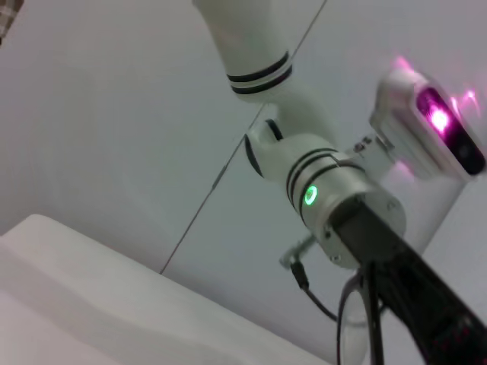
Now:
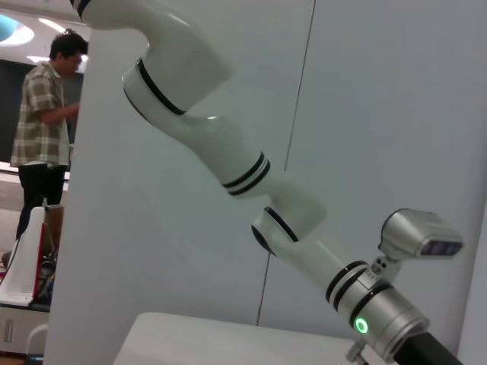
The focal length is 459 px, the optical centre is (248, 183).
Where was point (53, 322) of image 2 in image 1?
out of view
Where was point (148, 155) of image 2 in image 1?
[96, 45]
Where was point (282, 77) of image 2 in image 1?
[279, 22]
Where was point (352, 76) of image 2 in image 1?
[350, 53]
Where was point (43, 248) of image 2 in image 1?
out of view
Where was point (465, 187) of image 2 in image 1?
[411, 211]
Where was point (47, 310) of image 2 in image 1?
out of view
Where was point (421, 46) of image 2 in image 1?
[428, 51]
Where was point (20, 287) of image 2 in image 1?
out of view
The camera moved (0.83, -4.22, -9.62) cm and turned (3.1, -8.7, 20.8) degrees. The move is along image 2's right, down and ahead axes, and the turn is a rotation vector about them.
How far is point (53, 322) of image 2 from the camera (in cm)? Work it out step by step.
Same point in image 1: out of view, so can't triangulate
Depth by eye ≈ 83.0 cm
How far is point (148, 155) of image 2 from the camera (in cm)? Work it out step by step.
Same point in image 1: (96, 45)
Lens distortion: small
With the camera's turn undone = (96, 45) rotated by (-3.1, 8.7, -20.8) degrees = (138, 124)
Parallax in y = 124 - 155 = -31 px
Pixels from centre = 124 - 183 = -59 px
Depth = (focal length * move down - pixels from centre * move ahead) / parallax = (459 * (-4.22) - (-59) * (-9.62)) / (-31) = (-1936.98 - 567.58) / (-31) = -2504.56 / (-31) = 80.8 cm
